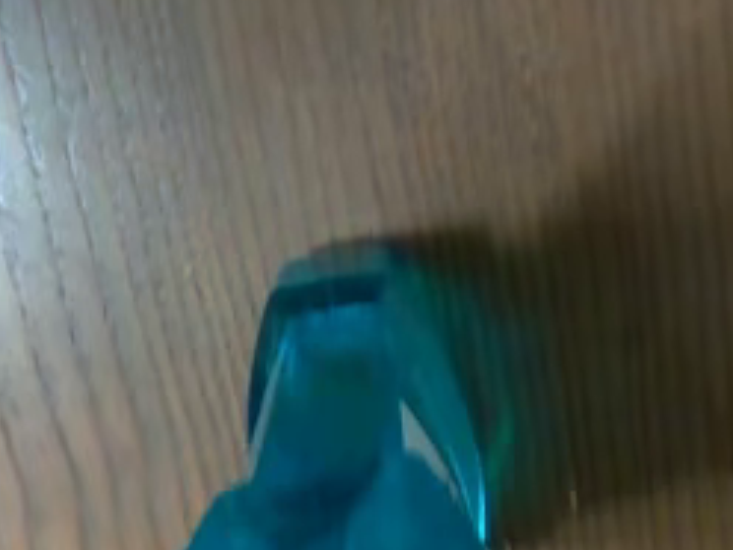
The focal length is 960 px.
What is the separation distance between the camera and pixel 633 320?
0.616ft

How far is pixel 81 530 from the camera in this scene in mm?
197

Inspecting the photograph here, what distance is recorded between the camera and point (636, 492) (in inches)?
7.72

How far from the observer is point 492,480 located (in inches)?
7.68

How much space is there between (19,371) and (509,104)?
4.24 inches

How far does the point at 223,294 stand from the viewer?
186 mm

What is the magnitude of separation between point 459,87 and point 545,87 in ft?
0.051

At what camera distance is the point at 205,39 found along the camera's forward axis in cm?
17.6

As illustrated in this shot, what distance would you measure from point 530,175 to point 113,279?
0.267 ft

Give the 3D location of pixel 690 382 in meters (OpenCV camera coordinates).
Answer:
(0.065, 0.022, 0.191)

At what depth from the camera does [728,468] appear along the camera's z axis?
19.5cm

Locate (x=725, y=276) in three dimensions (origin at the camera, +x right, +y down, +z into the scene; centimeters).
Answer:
(7.0, 0.0, 18.6)

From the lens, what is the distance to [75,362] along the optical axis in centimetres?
18.9

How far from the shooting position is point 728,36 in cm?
17.6

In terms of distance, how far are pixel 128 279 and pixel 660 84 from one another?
4.16 inches

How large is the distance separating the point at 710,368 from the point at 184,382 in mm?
105

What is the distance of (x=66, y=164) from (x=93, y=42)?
0.022m

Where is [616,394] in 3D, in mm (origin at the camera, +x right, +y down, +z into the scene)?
(50, 24, 191)
